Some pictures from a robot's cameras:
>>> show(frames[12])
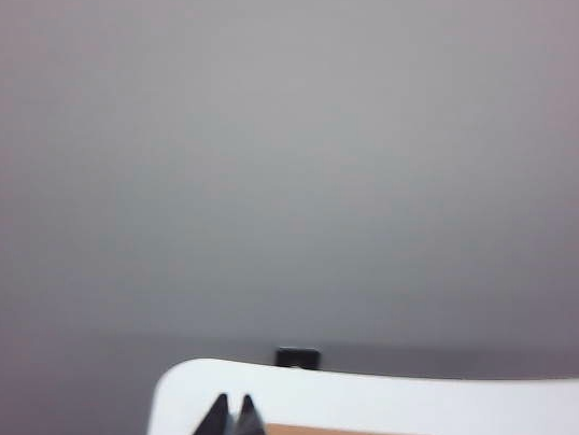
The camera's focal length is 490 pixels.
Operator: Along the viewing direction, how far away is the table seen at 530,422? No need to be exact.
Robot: 50 cm.
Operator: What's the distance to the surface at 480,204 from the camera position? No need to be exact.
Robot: 82 cm.
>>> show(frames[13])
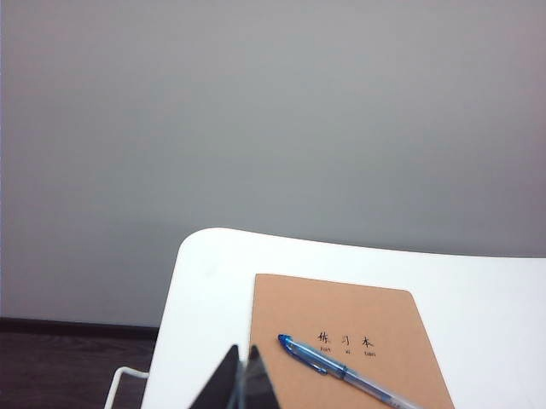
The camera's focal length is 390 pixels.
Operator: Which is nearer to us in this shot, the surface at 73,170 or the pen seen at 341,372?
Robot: The pen seen at 341,372.
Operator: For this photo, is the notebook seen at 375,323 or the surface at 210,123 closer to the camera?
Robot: The notebook seen at 375,323.
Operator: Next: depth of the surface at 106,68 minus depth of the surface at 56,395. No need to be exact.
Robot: -30 cm.
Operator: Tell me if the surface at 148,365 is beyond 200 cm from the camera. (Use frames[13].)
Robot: No.
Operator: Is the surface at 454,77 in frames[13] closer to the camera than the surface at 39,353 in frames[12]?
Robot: Yes.
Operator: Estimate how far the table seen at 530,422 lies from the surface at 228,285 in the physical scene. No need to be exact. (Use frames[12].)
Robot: 52 cm.
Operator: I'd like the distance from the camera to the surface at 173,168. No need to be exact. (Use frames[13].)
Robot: 81 cm.
